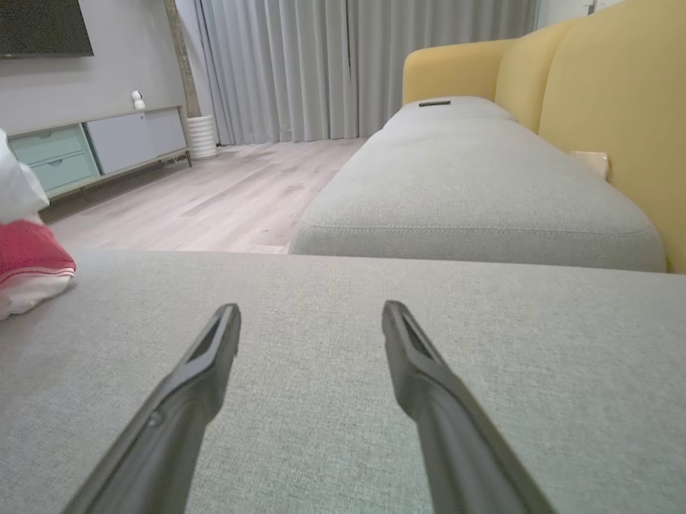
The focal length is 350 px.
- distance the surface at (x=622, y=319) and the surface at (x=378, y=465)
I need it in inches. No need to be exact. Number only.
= 8
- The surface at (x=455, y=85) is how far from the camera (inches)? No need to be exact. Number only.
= 101
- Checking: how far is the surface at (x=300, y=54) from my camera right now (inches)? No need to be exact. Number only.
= 137
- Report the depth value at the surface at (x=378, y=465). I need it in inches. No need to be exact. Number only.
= 6
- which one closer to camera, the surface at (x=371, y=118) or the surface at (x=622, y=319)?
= surface at (x=622, y=319)
